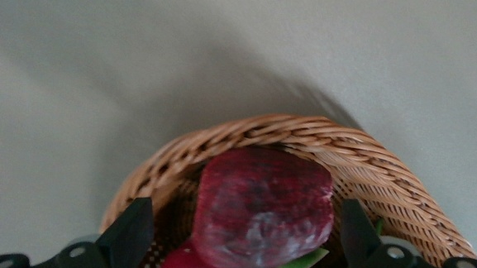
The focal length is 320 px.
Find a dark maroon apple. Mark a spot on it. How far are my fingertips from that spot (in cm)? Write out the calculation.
Where the fingertips would meet: at (247, 217), depth ≈ 16.4 cm
Dark maroon apple: at (263, 214), depth ≈ 16.1 cm
Ahead = object depth − fingertip depth = 16.1 − 16.4 = -0.3 cm
Right of the fingertips ≈ 0.8 cm
Down from the fingertips ≈ -0.3 cm
Distance = √(ahead² + right² + down²) = √((-0.3)² + 0.8² + (-0.3)²) = 0.9 cm
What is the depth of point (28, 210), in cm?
26.0
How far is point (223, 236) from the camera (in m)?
0.161
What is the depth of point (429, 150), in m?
0.281
